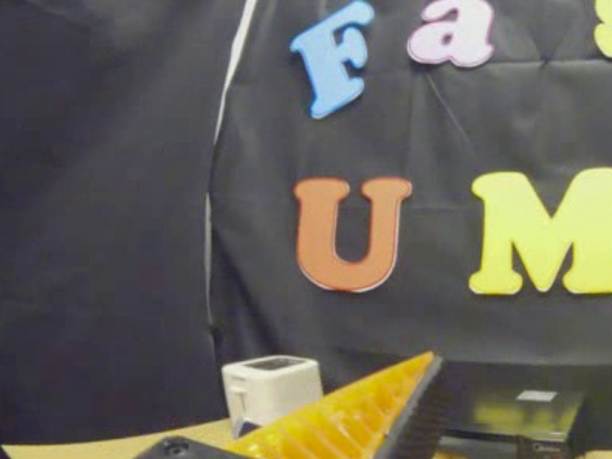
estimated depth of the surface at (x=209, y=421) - 1.36 m.
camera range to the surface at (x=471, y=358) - 1.01 m.
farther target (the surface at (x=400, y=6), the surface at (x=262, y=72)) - The surface at (x=262, y=72).
